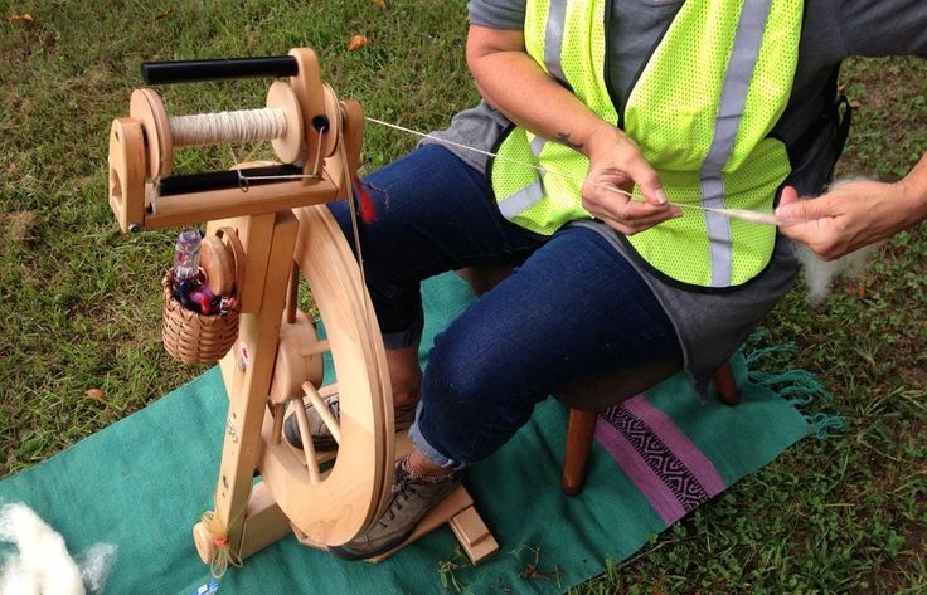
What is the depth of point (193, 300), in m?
1.147
